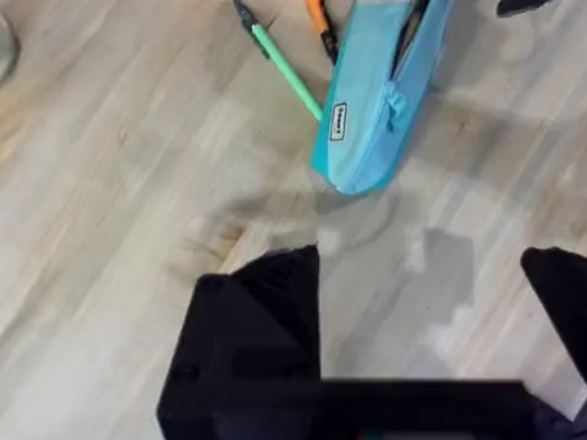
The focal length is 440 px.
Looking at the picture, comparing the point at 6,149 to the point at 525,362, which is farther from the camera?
the point at 6,149

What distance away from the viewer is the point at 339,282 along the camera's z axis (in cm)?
42.1

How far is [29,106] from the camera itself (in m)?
0.444

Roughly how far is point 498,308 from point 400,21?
0.272m

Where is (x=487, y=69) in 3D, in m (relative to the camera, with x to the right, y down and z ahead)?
(0.189, -0.147, 0.424)

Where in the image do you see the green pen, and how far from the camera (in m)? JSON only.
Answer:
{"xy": [281, 66], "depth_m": 0.425}

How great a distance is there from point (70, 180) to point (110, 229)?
0.061 m

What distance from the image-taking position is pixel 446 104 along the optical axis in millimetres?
424

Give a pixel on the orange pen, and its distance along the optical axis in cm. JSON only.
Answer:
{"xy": [321, 18], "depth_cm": 42.5}

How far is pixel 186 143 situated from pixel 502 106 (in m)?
0.306

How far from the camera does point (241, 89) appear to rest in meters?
0.434

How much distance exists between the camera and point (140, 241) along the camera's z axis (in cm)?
43.2

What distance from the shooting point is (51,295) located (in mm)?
434

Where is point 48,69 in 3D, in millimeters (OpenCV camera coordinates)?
(-235, -145, 445)

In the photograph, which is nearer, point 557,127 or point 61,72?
point 557,127

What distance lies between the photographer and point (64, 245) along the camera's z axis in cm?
43.6

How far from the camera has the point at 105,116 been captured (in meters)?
0.440

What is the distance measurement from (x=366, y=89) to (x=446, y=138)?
0.377ft
